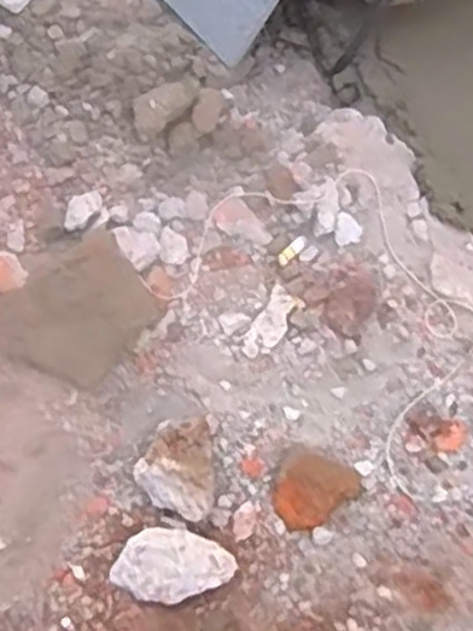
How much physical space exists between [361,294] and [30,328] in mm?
253

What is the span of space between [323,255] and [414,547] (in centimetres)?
21.6

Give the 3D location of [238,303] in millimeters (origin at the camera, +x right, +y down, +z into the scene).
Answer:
(1, -11, 658)

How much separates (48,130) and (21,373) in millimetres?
208

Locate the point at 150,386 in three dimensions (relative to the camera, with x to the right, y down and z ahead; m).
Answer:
(-0.065, 0.051, 0.638)

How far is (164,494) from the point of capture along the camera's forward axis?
1.966ft

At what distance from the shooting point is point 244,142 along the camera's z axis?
2.239ft

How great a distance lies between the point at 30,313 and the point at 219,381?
0.489ft

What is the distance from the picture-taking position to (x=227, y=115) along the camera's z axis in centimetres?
68.7

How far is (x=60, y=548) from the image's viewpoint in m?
0.60

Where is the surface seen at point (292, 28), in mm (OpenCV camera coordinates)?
(53, -263, 740)

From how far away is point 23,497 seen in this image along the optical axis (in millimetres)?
608

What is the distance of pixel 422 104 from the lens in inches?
27.66

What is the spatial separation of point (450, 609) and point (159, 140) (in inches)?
15.77

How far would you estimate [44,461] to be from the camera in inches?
24.18

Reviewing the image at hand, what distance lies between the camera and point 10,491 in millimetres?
607

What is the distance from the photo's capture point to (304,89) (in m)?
0.71

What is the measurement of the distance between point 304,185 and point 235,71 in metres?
0.12
